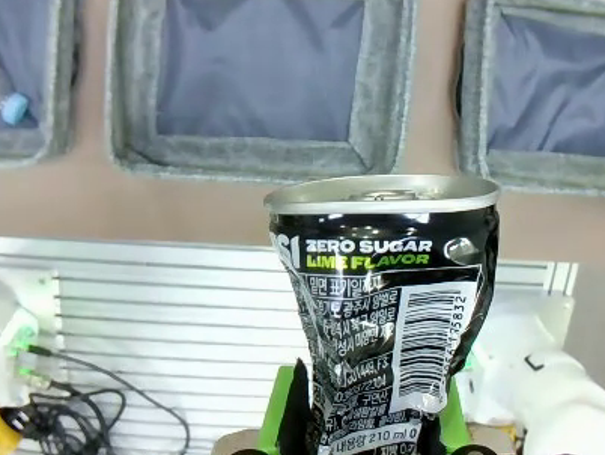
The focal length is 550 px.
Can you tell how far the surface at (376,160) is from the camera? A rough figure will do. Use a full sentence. The camera is separated from the surface at (376,160) by 0.57 m.
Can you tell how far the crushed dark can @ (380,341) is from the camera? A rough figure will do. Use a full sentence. The camera is separated from the crushed dark can @ (380,341) by 0.11 m.
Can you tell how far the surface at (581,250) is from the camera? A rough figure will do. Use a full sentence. The camera is separated from the surface at (581,250) by 0.65 m.
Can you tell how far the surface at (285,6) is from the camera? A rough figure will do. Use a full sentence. The camera is separated from the surface at (285,6) by 0.54 m.
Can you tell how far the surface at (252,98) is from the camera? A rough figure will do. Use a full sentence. The camera is separated from the surface at (252,98) by 0.57 m.
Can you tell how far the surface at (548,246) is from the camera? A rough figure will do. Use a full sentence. The camera is separated from the surface at (548,246) by 0.65 m.
